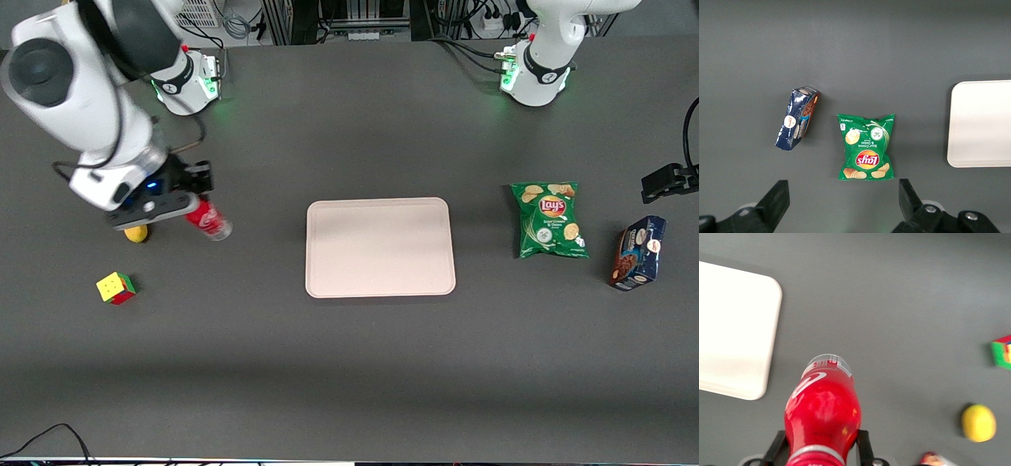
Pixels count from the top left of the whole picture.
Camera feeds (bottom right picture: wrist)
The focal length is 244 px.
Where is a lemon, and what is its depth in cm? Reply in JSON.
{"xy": [979, 422], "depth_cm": 50.2}
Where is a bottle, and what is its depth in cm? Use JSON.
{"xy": [822, 425], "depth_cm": 13.5}
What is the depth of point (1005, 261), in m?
0.48
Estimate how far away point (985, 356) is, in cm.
52.0
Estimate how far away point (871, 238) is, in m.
0.47
